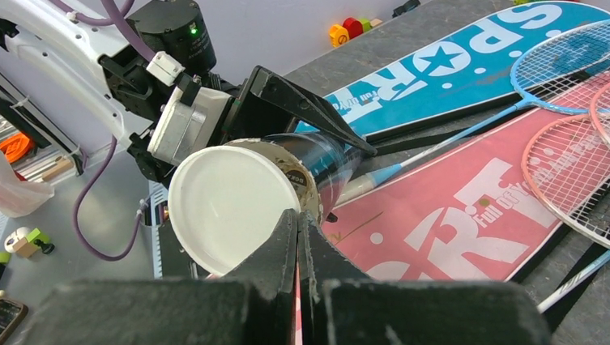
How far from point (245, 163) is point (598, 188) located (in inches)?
17.08

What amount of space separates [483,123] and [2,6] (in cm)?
60.6

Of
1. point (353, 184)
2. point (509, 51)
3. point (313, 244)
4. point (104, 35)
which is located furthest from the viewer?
point (509, 51)

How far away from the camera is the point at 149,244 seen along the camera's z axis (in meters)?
0.570

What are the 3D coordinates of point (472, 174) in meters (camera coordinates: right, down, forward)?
(0.217, 0.003, 0.454)

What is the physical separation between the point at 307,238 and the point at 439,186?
39.3 centimetres

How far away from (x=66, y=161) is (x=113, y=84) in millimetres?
564

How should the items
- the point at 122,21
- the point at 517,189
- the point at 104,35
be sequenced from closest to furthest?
the point at 122,21
the point at 104,35
the point at 517,189

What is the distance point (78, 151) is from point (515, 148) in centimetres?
87.5

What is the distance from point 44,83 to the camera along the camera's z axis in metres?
0.714

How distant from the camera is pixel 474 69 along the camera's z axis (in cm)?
59.6

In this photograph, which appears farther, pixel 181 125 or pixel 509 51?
pixel 509 51

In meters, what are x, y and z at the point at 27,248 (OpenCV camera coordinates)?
(-0.508, 0.139, 0.629)

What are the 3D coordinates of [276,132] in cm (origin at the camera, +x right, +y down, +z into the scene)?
(-2.6, -3.6, 31.9)

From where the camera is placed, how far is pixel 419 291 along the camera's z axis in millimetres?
33

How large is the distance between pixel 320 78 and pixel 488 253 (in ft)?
1.647

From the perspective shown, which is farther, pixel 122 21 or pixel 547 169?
pixel 547 169

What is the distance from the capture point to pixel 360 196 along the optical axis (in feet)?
1.591

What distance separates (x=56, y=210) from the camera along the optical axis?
722 millimetres

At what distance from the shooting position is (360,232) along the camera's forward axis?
448mm

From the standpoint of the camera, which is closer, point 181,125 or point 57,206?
point 181,125

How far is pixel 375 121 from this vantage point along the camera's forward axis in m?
0.582

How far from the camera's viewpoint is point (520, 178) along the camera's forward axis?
426 mm
